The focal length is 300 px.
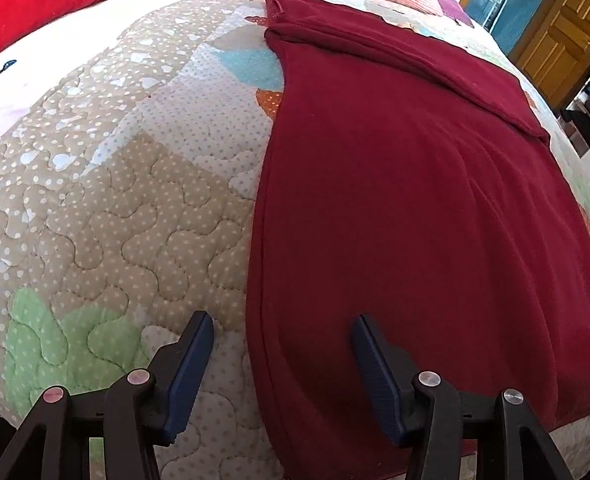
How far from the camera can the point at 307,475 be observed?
3.50 inches

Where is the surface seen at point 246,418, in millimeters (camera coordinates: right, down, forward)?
(-18, 68, 101)

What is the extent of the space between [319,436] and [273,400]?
2.3cm

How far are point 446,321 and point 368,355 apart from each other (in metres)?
0.063

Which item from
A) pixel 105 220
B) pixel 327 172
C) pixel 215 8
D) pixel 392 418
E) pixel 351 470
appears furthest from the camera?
pixel 215 8

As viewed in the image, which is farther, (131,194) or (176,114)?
(176,114)

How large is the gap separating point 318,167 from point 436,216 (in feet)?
0.245

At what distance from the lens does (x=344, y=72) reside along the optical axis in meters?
0.229

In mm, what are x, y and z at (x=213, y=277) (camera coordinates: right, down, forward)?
(-35, 16, 128)

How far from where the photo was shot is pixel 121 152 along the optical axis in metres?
0.146

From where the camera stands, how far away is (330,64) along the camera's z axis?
0.232m

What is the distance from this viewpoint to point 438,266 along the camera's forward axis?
0.150 meters

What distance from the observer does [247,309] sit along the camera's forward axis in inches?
4.67

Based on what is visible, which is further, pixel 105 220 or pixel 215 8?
pixel 215 8

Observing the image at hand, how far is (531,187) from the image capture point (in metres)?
0.221

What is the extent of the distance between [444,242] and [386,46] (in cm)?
22.4

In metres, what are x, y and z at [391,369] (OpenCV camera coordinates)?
(0.029, 0.039, 0.083)

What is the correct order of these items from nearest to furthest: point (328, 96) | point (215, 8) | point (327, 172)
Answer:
point (327, 172) → point (328, 96) → point (215, 8)

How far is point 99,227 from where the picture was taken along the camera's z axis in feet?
0.404

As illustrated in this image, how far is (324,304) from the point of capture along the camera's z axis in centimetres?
12.6

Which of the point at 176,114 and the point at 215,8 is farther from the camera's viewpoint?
the point at 215,8

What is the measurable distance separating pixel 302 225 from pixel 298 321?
1.81 inches

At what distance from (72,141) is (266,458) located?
196mm
